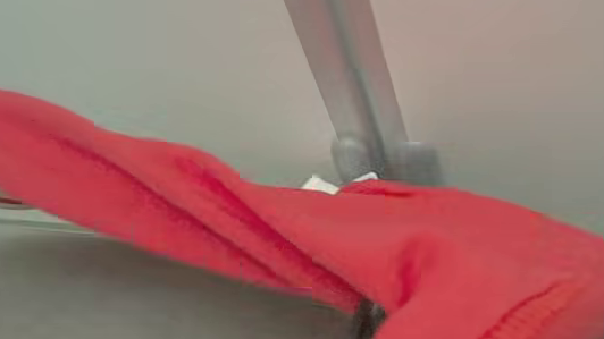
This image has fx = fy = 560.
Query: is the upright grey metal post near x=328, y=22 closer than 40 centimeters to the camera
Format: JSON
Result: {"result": false}
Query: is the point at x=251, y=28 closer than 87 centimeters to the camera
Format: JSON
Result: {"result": true}
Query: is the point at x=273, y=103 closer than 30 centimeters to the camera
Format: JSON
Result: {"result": false}
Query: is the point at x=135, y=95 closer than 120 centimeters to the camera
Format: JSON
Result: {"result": true}
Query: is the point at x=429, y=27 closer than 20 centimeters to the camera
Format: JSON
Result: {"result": false}
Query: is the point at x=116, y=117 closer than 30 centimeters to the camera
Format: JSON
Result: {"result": false}
